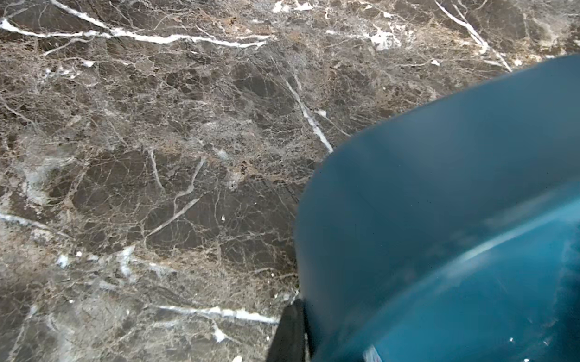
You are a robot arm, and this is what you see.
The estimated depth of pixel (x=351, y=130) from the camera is 28.7 centimetres.
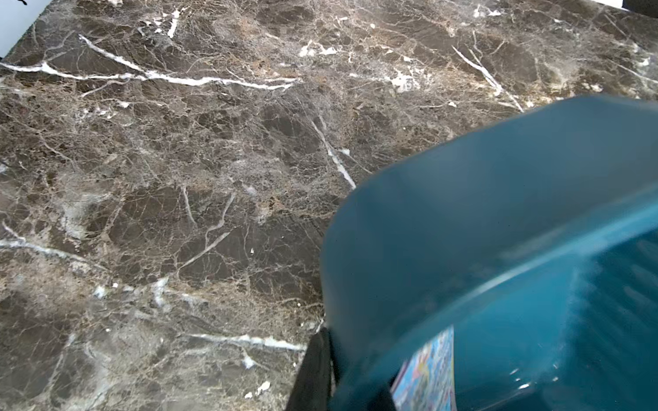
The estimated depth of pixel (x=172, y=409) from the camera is 21.8 centimetres.
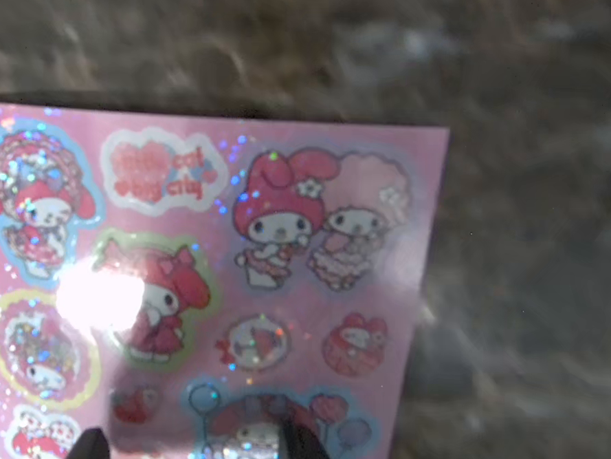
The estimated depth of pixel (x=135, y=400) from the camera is 9.9 centimetres.
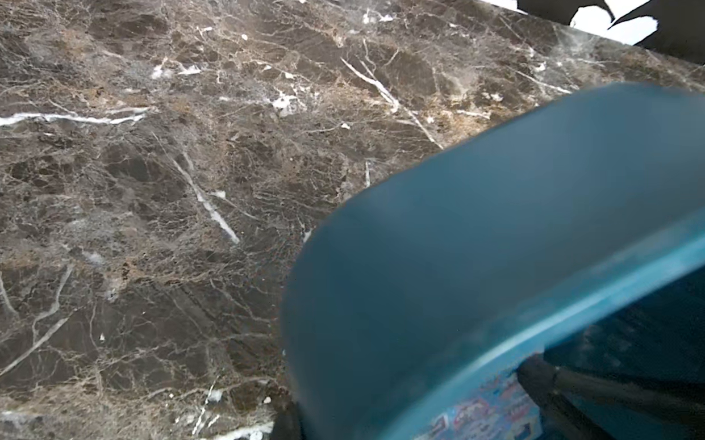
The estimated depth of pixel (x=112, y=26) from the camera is 32.2 centimetres.
